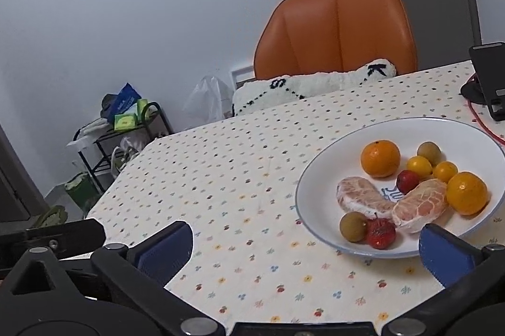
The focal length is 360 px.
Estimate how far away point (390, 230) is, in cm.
28.6
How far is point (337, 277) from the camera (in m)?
0.285
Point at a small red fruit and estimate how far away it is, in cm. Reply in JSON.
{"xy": [408, 181], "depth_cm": 33.2}
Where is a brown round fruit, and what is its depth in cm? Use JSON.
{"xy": [353, 226], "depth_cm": 29.6}
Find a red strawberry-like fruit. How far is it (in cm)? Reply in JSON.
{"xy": [380, 233], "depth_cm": 28.3}
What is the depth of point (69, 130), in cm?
212.6
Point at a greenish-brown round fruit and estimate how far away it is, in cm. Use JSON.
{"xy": [428, 151], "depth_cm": 35.8}
